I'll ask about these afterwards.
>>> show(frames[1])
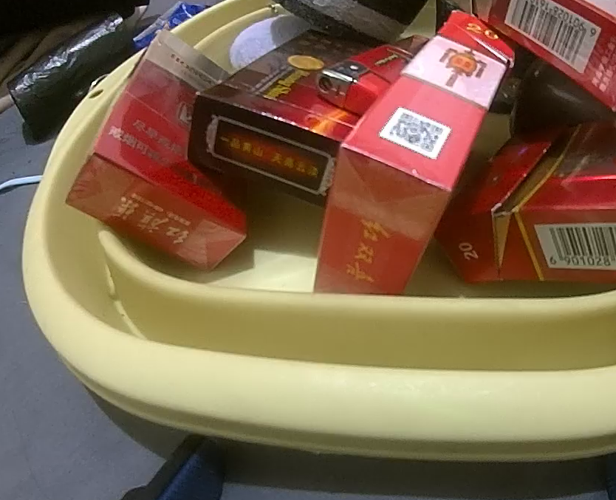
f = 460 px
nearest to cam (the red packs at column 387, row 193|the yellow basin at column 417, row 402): The yellow basin.
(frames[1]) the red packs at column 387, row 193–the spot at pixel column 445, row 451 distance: 2 inches.
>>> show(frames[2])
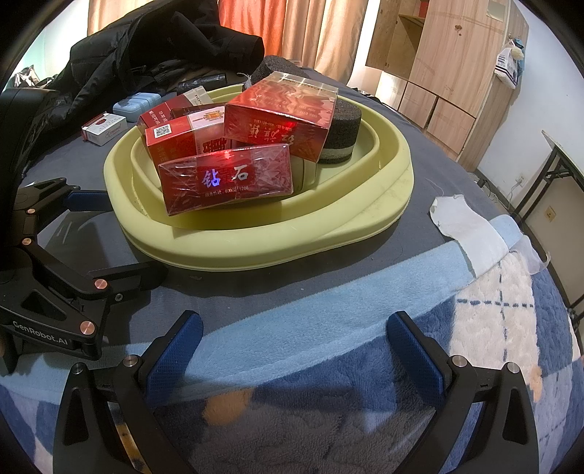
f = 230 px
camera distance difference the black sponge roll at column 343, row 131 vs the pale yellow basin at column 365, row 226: 2 inches.
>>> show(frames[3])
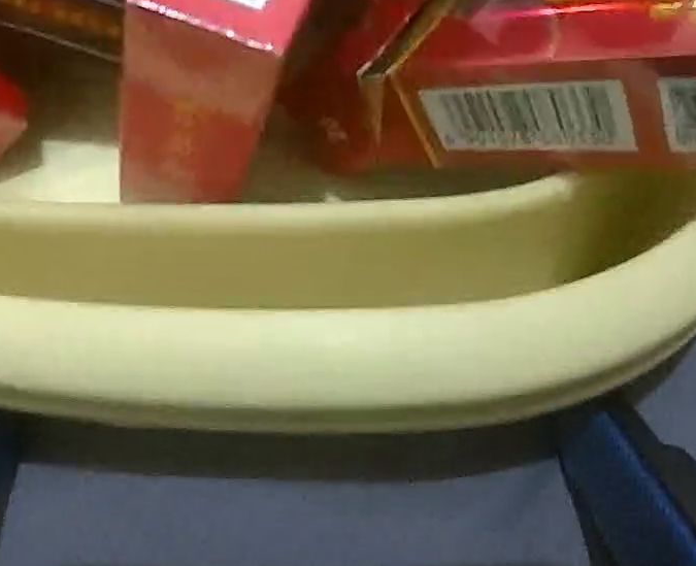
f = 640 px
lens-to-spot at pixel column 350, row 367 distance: 3 inches.
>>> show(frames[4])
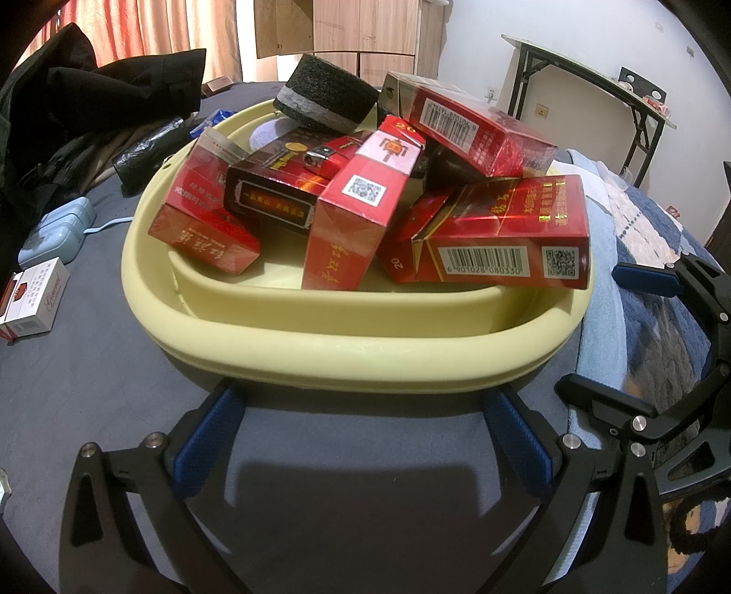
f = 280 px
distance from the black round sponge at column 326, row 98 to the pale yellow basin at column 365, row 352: 6 inches.
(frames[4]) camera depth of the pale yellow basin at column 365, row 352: 3 inches.
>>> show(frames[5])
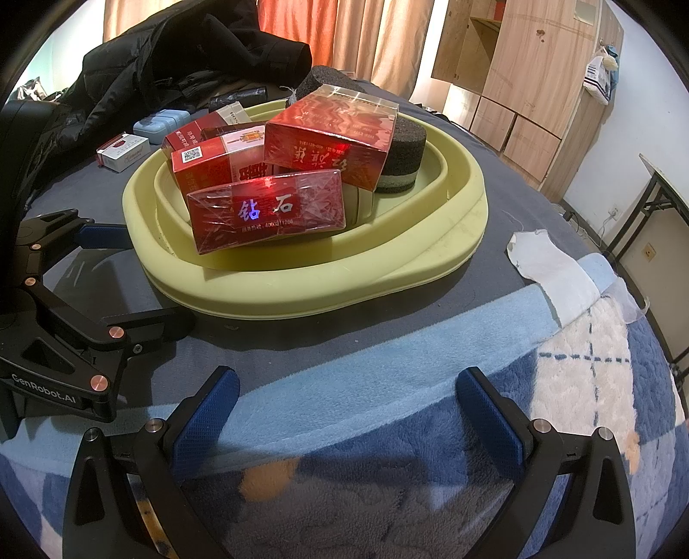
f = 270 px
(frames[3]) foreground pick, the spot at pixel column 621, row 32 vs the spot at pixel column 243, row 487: The spot at pixel column 621, row 32.
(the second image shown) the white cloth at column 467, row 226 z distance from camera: 6 inches.
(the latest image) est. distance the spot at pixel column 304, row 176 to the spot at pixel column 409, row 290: 3 inches.
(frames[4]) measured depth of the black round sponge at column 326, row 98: 6 inches.
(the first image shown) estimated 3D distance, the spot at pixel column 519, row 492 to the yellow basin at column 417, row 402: 2 inches.
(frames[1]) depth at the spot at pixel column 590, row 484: 3 inches.
